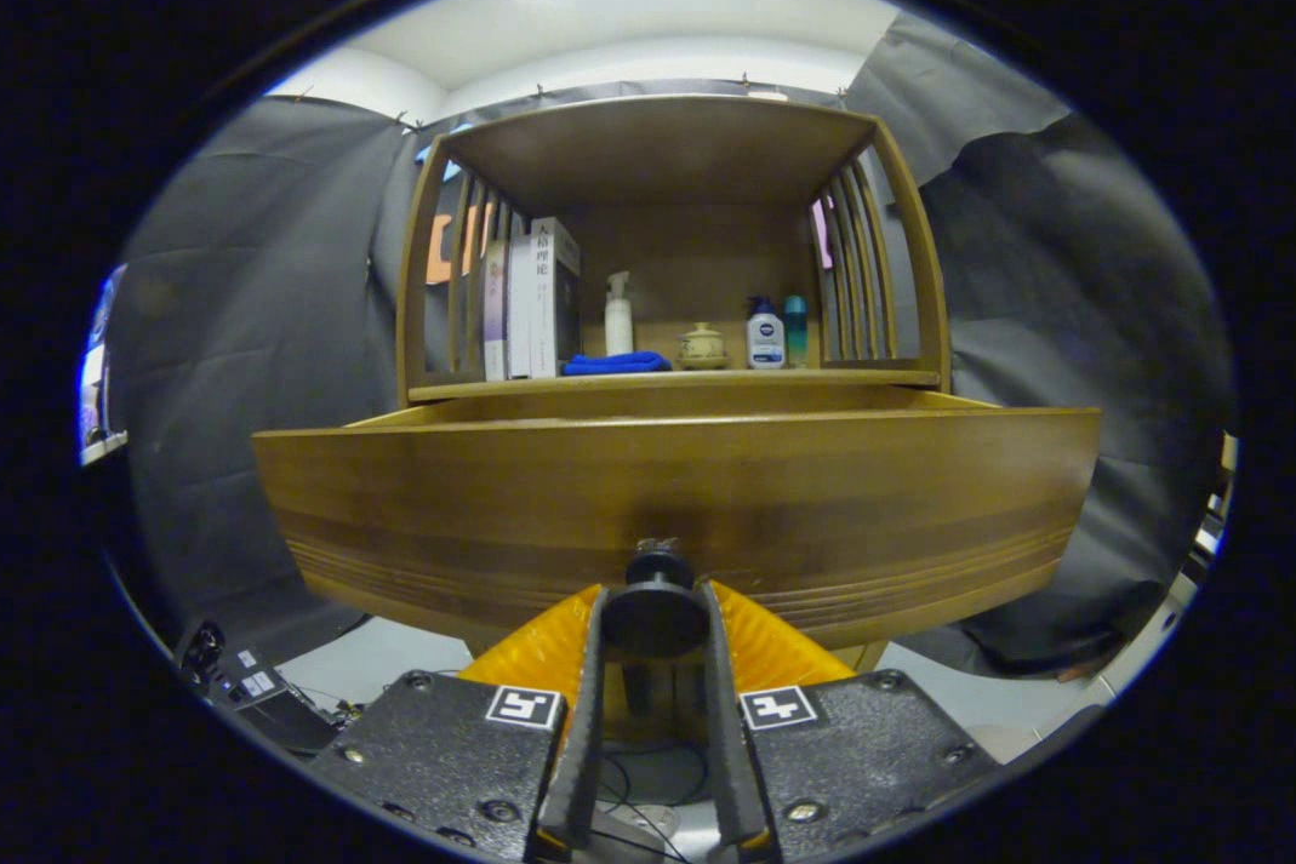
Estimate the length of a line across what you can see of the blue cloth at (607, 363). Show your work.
Physical span ≈ 14.3 cm
Opposite edges: (564, 366), (666, 360)
Apparent span = √((666 - 564)² + (366 - 360)²) = 102 px
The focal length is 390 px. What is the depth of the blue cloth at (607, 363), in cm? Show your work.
Distance = focal length · physical span / apparent span = 390 · 14.3 / 102 = 54.7 cm
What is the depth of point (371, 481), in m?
0.143
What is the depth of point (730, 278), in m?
0.636
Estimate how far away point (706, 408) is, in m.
0.351
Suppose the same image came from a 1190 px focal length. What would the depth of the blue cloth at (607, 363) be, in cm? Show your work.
Distance = focal length · physical span / apparent span = 1190 · 14.3 / 102 = 166.8 cm
